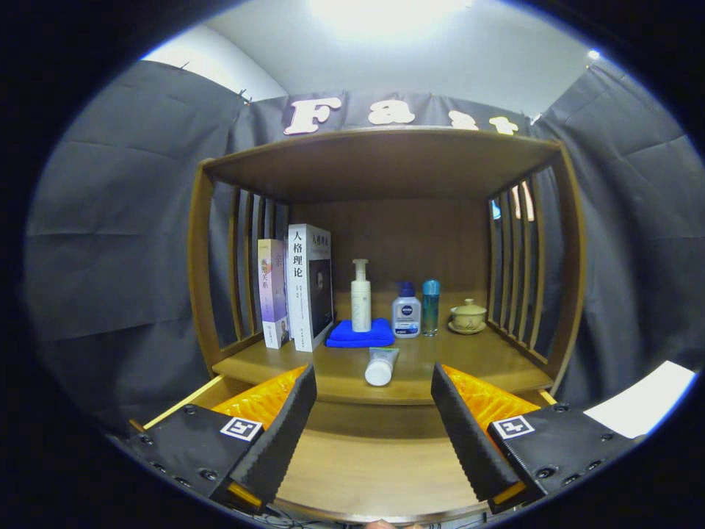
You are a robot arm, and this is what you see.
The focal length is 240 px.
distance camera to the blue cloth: 446 mm.
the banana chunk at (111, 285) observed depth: Can't see any banana chunk.
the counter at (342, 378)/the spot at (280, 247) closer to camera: The counter at (342, 378).
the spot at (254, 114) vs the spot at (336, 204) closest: The spot at (336, 204).
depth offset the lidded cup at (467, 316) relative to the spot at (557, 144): 257 mm.
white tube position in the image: (382, 366)
